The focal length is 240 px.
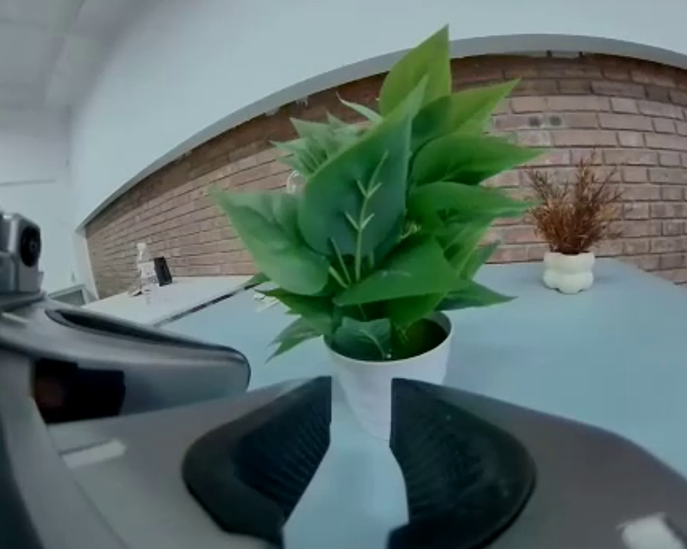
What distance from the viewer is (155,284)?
759 millimetres

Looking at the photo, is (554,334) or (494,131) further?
(494,131)

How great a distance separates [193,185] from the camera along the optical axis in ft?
3.646

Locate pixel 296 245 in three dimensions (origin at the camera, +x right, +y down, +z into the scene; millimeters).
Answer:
(-25, -15, 128)

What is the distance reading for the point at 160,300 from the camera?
2.724 feet

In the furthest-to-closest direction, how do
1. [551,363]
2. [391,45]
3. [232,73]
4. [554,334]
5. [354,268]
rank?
[232,73] > [391,45] > [554,334] > [551,363] > [354,268]

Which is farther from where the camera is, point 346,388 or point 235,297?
point 235,297

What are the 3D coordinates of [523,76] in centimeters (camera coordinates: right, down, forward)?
(53.9, -60.0, 49.2)

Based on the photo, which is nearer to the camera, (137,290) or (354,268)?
(354,268)

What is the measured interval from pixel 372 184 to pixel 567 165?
2.662ft

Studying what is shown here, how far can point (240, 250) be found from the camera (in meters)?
1.075

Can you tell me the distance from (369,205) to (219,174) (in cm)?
116.2

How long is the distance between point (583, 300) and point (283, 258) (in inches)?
20.38

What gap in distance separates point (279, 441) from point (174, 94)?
1464 millimetres

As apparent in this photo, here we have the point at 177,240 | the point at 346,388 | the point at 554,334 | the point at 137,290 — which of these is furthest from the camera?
the point at 177,240

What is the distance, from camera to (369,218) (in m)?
0.125

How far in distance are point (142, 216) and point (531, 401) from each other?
6.776ft

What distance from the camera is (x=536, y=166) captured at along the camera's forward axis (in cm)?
55.8

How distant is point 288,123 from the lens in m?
0.830

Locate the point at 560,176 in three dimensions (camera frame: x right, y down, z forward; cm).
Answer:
(64.3, -28.9, 53.3)

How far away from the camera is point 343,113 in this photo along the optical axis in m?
0.747

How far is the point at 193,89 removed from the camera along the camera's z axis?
2.710ft

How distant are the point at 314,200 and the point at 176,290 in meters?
1.115
